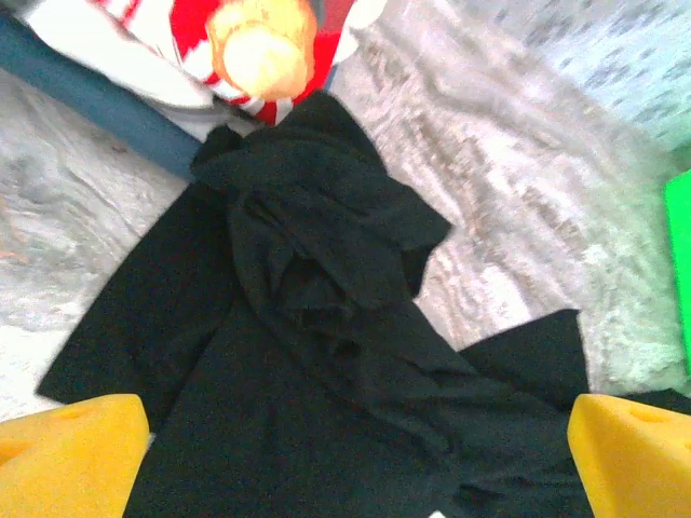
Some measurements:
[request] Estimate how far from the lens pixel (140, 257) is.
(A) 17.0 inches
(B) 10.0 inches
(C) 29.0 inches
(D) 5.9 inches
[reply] B
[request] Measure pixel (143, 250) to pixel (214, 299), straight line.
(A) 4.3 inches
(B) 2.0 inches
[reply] B
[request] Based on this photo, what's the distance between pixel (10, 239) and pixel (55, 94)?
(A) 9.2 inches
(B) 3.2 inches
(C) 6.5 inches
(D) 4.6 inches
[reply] B
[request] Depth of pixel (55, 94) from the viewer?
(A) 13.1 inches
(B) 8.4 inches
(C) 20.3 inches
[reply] B
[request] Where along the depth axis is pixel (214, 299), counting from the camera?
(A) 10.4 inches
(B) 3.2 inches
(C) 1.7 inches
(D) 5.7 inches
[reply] A
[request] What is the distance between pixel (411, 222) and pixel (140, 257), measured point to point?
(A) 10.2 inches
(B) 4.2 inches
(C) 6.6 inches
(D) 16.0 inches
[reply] C
